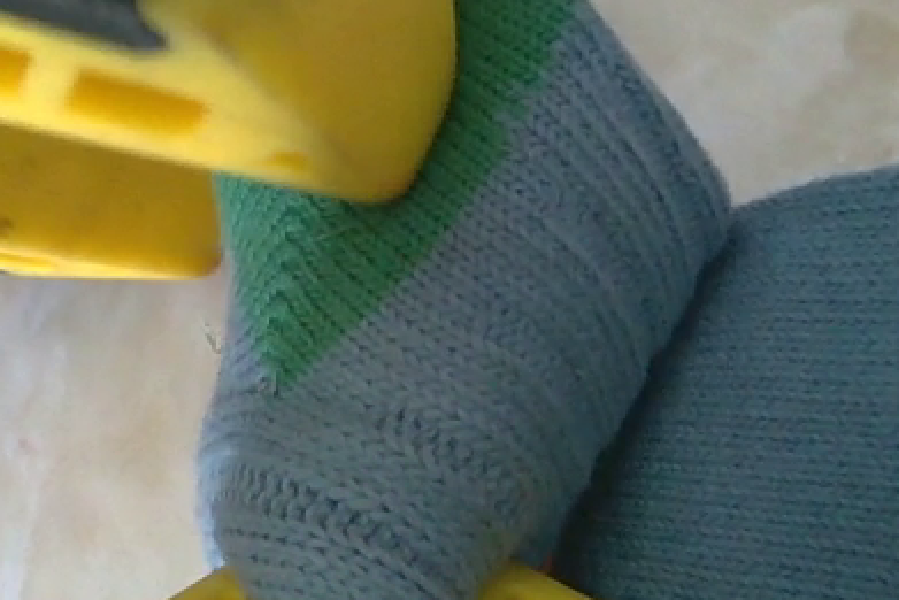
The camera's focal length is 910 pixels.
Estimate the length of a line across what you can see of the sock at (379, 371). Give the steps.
Physical span ≈ 3.9 cm
Endpoints: (233, 293), (584, 482)
Span in the image = sqrt((584 - 233)^2 + (482 - 293)^2) = 399 px
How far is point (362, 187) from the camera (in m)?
0.075
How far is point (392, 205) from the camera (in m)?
0.082
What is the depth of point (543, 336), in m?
0.082
